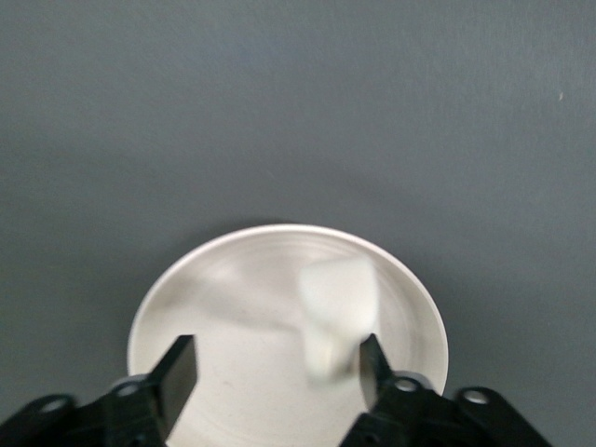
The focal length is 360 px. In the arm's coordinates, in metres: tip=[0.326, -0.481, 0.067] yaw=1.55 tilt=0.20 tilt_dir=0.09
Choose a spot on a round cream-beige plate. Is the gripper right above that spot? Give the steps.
Round cream-beige plate: pixel (230, 293)
Where the gripper would land: (282, 296)
Gap right in the image ≈ -0.032 m
Gap up in the image ≈ 0.002 m
Image right, in the arm's axes = (cos(yaw), sin(yaw)) = (cos(1.55), sin(1.55)) = (0.021, 1.000)
Image up, in the arm's axes = (-sin(yaw), cos(yaw)) = (-1.000, 0.021)
Move = gap right * image right + gap up * image up = -0.032 * (0.021, 1.000) + 0.002 * (-1.000, 0.021) = (-0.003, -0.032) m
Goal = tip + move = (0.326, -0.481) + (-0.003, -0.032) = (0.323, -0.513) m
Distance to move = sqrt((-0.003)^2 + (-0.032)^2) = 0.032 m
Lined up (within 0.02 m)? 0.032 >= 0.02, so no
